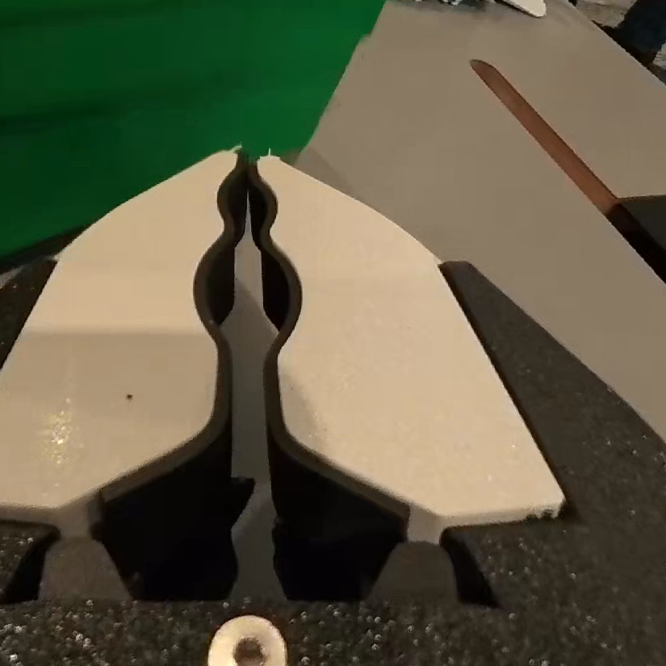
Depth check: is the grey table at 438,106 in front of pixel 275,379 from the camera's point of view? Write 1 for yes and 0 for no.
0
Find the distance between pixel 572,178 and the camera. Reply in plain English.
The range from the camera to pixel 572,178 is 34.5 cm.
Can you tell how far pixel 555,169 is from the camera? Reply in plain English.
Looking through the camera, pixel 555,169 is about 34.2 cm away.
how far away is pixel 123,90 from the camera in this shot
Reply in plain English.
The picture puts pixel 123,90 at a depth of 14.1 cm.
Which is nearer to the camera, would you say: pixel 560,184 or pixel 363,433? Reply in plain English.
Comparing how far pixel 560,184 and pixel 363,433 are from the camera, the nearer is pixel 363,433.
Less than 20 cm from the camera: is that where pixel 383,370 is? Write 1 for yes and 0 for no.
1
